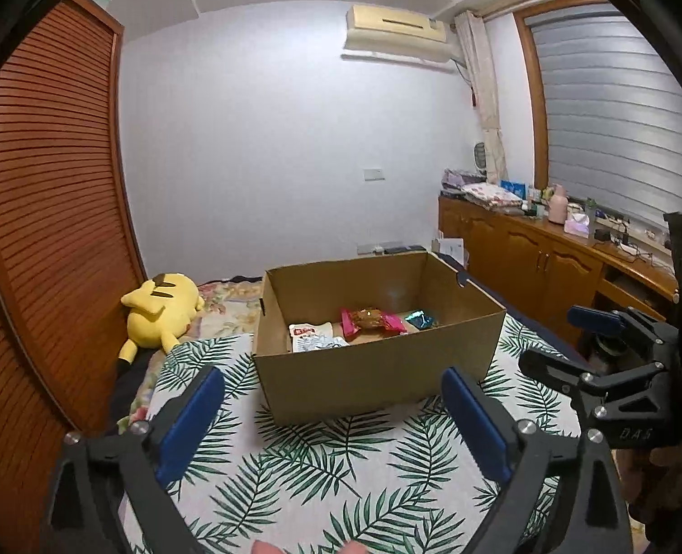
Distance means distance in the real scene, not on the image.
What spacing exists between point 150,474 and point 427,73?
2.63 m

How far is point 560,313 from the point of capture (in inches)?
46.19

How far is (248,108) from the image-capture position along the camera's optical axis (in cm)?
163.6

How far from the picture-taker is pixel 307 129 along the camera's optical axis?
71.32 inches

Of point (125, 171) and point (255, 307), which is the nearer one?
point (255, 307)

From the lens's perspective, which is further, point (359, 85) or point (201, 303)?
point (359, 85)

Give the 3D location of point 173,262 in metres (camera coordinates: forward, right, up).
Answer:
(1.912, -1.319, 0.128)

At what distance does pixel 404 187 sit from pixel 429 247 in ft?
1.97

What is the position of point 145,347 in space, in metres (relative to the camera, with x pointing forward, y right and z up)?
(0.773, -0.682, -0.239)

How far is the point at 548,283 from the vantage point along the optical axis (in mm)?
1247

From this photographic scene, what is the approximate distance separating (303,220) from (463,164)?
4.963ft

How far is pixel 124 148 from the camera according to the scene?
1.45 m

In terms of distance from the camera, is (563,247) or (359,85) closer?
(563,247)

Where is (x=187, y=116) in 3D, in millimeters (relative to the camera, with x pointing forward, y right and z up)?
(1526, -1082, 1164)

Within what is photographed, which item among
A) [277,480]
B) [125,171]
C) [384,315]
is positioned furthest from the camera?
[125,171]

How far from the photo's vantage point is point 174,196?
1729 millimetres

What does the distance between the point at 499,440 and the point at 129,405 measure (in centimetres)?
82.2

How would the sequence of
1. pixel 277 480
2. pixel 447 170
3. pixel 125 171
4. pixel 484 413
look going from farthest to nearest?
pixel 447 170 > pixel 125 171 > pixel 277 480 > pixel 484 413

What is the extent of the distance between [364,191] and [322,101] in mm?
781

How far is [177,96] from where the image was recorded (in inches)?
56.43

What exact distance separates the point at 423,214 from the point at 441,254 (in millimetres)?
856

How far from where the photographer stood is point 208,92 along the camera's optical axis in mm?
1496

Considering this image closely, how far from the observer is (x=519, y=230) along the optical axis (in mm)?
1430
